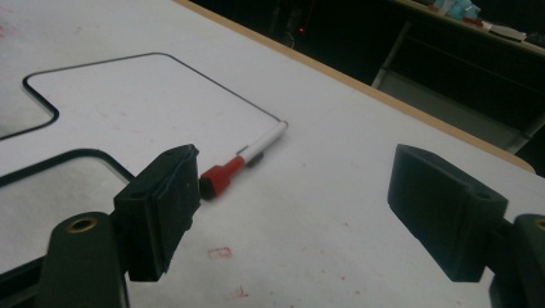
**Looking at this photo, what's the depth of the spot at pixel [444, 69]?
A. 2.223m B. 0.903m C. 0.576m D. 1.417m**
D. 1.417m

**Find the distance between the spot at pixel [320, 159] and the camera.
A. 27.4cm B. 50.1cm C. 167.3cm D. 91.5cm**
A. 27.4cm

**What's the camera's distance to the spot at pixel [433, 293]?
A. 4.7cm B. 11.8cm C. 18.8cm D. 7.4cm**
C. 18.8cm

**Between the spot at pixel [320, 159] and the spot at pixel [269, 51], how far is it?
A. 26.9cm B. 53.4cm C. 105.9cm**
A. 26.9cm

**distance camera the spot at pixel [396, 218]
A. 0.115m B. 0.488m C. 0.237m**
C. 0.237m

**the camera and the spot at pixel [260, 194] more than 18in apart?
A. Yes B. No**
B. No

